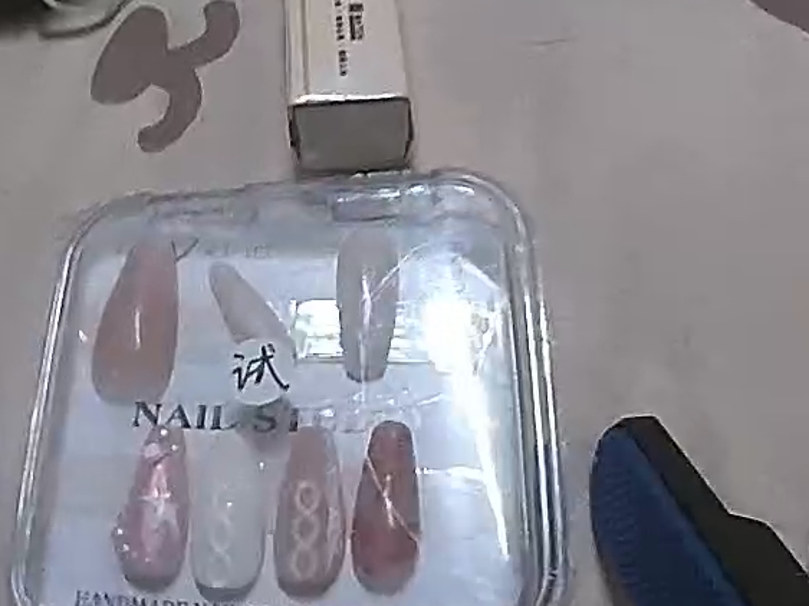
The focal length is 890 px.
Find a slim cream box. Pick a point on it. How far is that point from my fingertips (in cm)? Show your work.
Where the fingertips would meet: pixel (282, 432), depth ≈ 12.9 cm
Slim cream box: pixel (348, 19), depth ≈ 14.3 cm
Ahead = object depth - fingertip depth = 14.3 - 12.9 = 1.4 cm
Right of the fingertips ≈ 1.1 cm
Down from the fingertips ≈ -6.4 cm
Straight-line distance = √(ahead² + right² + down²) = √(1.4² + 1.1² + (-6.4)²) = 6.6 cm
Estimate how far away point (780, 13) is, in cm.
14.6
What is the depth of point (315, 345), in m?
0.130
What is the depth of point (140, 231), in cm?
14.9
